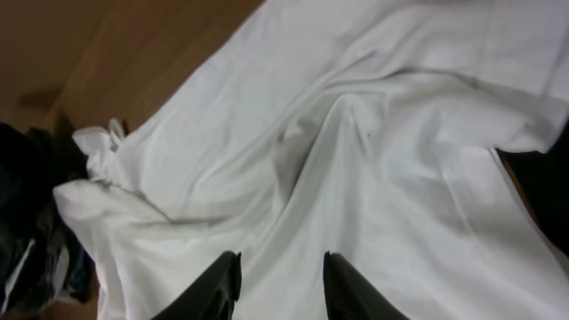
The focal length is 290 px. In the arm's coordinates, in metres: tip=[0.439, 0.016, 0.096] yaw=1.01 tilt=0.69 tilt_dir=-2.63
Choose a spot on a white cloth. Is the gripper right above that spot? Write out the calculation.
White cloth: pixel (313, 151)
Spot straight below the gripper: (384, 198)
Gap right in the picture ≈ -0.053 m
Gap up in the picture ≈ 0.027 m
Picture right, in the arm's axes = (cos(yaw), sin(yaw)) = (cos(1.01), sin(1.01)) = (0.532, 0.847)
Picture up, in the arm's axes = (-sin(yaw), cos(yaw)) = (-0.847, 0.532)
Move = gap right × picture right + gap up × picture up = -0.053 × (0.532, 0.847) + 0.027 × (-0.847, 0.532) = (-0.051, -0.031) m
New position = tip + move = (0.439, 0.016) + (-0.051, -0.031) = (0.388, -0.015) m
Distance to move = √((-0.051)² + (-0.031)²) = 0.060 m
Lined up (within 0.02 m)? 0.060 ≥ 0.02, so no
